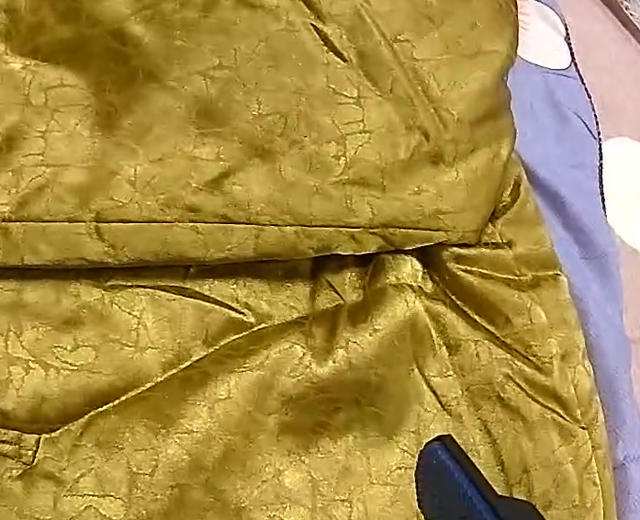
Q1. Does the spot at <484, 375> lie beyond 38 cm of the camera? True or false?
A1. false

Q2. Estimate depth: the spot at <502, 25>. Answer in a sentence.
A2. The spot at <502, 25> sits about 22.9 cm away.

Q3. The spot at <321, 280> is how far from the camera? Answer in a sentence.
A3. The spot at <321, 280> sits about 22.2 cm away.

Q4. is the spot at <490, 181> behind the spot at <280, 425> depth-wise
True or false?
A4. true

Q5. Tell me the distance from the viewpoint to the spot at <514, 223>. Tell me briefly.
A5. Around 23.9 cm.

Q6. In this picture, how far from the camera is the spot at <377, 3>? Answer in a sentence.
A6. The camera is 21.8 cm from the spot at <377, 3>.

